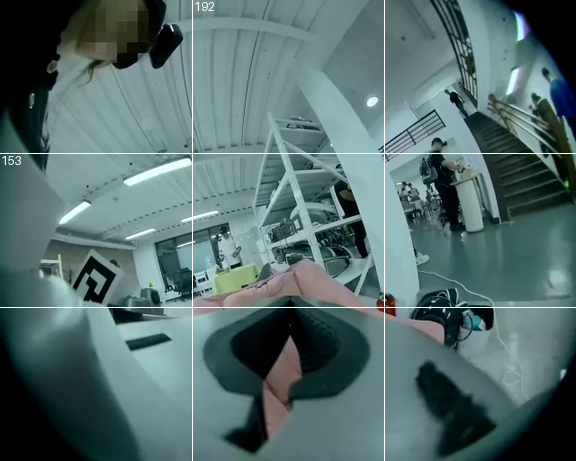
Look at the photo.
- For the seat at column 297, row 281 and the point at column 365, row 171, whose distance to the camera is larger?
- the point at column 365, row 171
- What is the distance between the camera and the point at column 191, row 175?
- 2.51 m
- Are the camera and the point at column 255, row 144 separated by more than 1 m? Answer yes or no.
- yes
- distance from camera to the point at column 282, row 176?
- 1.80 m
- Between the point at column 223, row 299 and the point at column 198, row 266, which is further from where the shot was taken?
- the point at column 198, row 266
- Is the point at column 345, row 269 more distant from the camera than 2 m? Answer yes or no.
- no
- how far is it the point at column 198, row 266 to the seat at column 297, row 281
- 5.43 m
